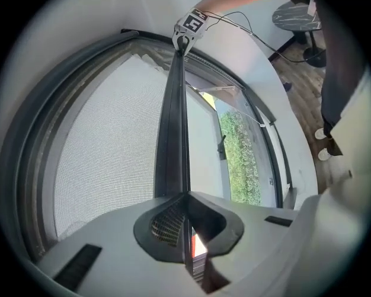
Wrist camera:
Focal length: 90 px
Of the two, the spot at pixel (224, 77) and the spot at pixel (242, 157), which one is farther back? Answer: The spot at pixel (242, 157).
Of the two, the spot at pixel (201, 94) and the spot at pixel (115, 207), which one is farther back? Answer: The spot at pixel (201, 94).
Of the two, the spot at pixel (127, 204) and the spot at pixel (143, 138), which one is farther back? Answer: The spot at pixel (143, 138).
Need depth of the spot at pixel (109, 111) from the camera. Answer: 0.213 m.
